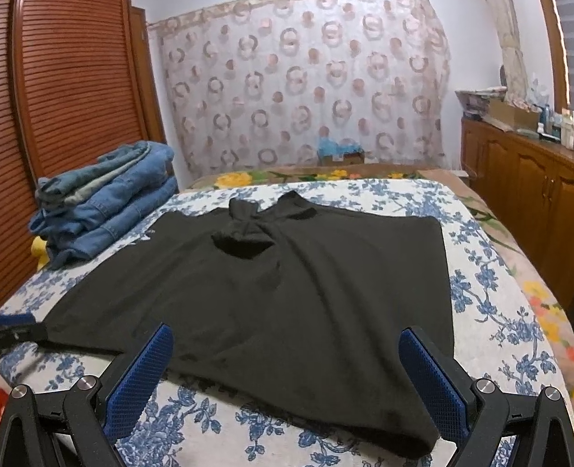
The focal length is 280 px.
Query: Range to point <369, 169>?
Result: 141.2 cm
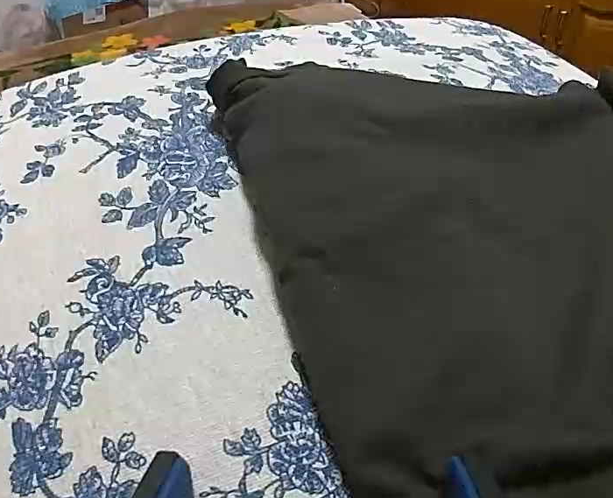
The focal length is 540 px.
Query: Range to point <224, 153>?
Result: 23.3 cm
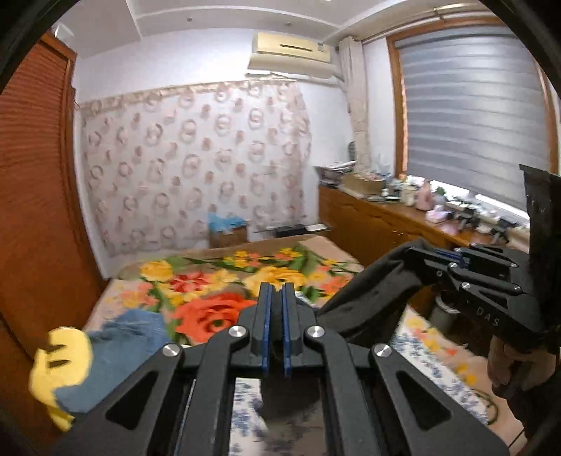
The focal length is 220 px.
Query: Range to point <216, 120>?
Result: 171.8 cm
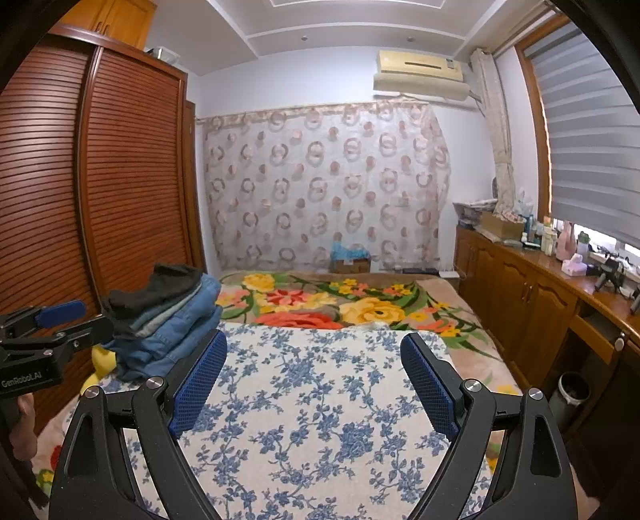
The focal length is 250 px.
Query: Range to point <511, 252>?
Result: 118.2 cm
